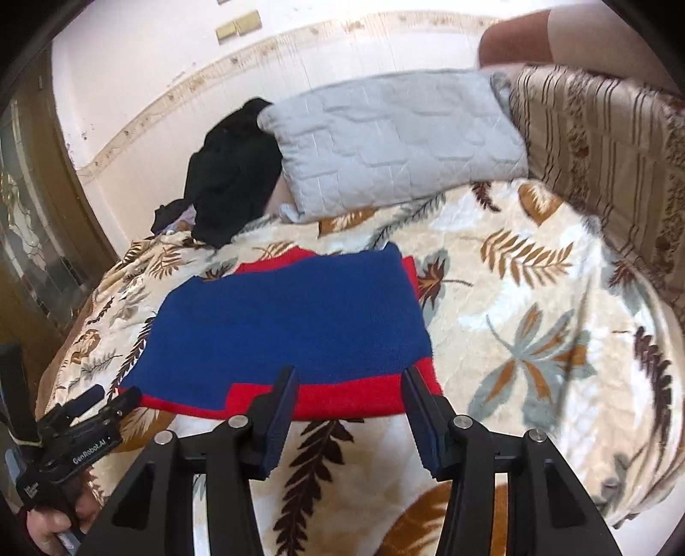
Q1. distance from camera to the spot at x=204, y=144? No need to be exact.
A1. 69 centimeters

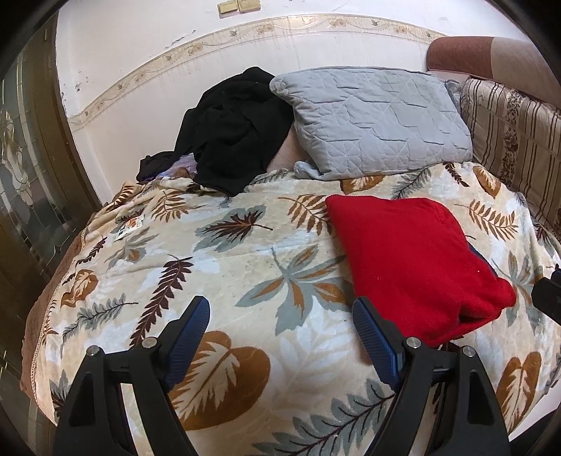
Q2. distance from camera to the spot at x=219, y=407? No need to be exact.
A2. 16 centimeters

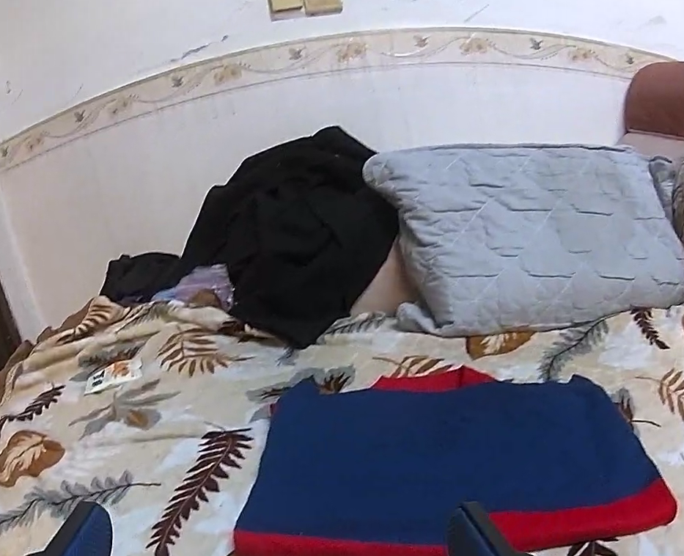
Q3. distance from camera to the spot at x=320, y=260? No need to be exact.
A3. 78 centimeters

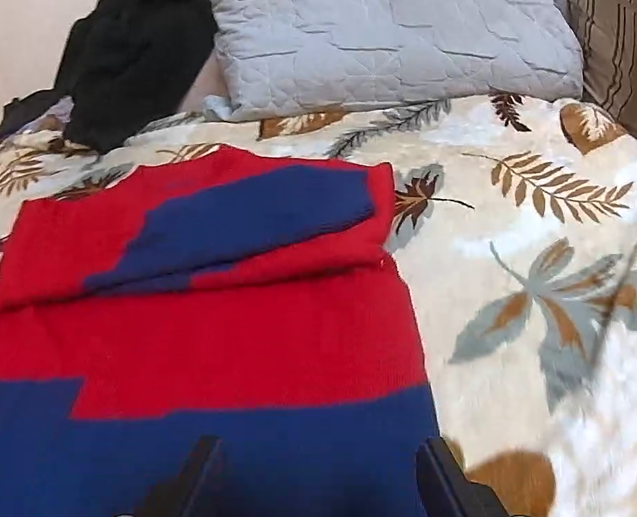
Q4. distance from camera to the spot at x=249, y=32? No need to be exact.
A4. 54 centimeters

